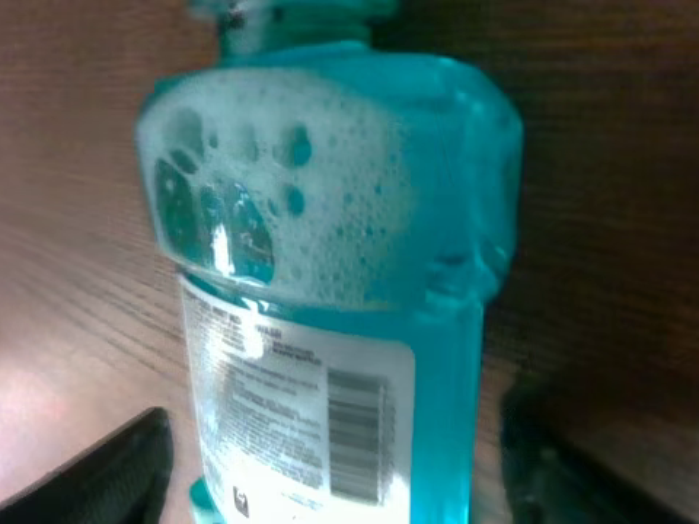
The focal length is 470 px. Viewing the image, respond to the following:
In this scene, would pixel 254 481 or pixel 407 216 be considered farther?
pixel 254 481

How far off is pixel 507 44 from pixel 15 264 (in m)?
0.265

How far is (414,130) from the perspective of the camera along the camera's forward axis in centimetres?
6.2

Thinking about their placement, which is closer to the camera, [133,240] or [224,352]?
[224,352]

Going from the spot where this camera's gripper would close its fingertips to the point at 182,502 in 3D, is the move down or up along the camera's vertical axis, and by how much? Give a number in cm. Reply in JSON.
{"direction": "down", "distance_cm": 6.9}

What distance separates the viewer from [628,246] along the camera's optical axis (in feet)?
0.256

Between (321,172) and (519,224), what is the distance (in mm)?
41

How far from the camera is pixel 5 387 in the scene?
1.036 ft

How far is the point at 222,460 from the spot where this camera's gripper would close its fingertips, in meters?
0.024

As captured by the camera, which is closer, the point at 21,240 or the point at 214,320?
the point at 214,320

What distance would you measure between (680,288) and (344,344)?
0.176 ft

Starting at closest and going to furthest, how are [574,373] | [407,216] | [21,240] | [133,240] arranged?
[407,216], [574,373], [133,240], [21,240]

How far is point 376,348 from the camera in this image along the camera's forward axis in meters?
0.071

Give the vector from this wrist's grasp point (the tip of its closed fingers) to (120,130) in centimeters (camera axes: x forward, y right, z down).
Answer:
(6.0, -7.4, -7.9)

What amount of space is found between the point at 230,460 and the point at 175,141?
6.2 centimetres

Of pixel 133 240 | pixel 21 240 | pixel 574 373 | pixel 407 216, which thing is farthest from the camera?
pixel 21 240

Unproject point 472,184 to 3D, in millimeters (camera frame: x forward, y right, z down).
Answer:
(65, 17, -11)

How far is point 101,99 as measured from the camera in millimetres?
157

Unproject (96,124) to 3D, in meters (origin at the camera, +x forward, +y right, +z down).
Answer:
(0.163, -0.089, -0.048)

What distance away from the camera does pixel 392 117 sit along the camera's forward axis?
0.062 meters

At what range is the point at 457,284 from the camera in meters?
0.069

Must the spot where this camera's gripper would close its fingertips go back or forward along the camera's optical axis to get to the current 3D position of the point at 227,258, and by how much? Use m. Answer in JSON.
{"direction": "back", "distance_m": 0.019}

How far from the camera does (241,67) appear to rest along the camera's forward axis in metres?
0.070

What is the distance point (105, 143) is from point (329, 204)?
13.1cm

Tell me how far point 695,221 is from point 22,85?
9.03 inches

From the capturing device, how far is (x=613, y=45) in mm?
72

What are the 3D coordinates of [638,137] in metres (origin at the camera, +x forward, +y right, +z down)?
(0.073, 0.044, -0.019)
